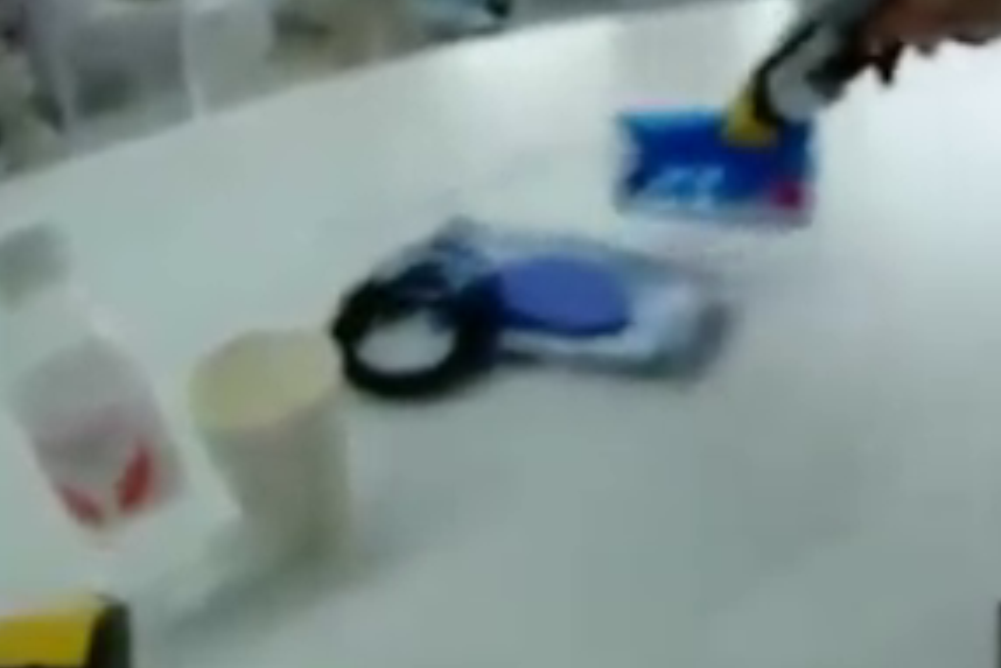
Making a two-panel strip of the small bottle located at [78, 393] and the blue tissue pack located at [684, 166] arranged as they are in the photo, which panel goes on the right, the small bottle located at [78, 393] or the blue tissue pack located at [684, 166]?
The blue tissue pack.
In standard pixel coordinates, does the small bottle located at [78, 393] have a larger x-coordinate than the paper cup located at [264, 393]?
No.
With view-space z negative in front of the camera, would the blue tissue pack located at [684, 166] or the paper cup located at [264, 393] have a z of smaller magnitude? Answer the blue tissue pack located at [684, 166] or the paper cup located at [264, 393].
The paper cup.
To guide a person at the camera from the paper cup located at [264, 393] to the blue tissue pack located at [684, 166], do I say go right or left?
Right.
